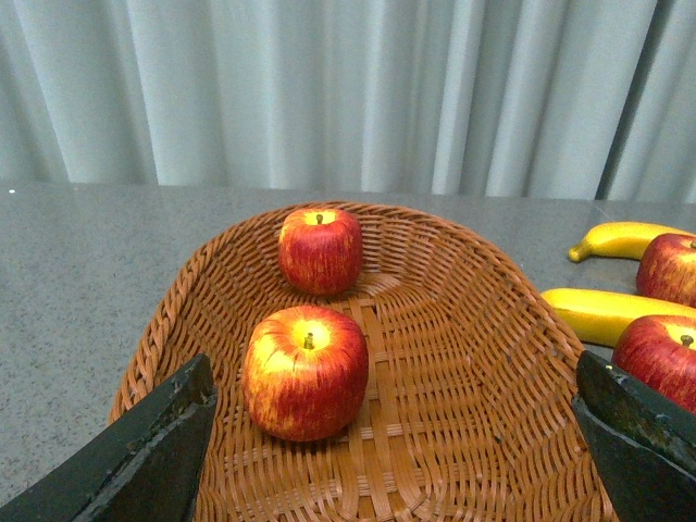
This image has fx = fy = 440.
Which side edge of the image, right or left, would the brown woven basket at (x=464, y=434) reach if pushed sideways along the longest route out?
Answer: Left.
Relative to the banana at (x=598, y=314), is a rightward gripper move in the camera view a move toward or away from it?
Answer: Toward.
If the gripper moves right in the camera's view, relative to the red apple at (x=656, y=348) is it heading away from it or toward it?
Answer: Toward it.
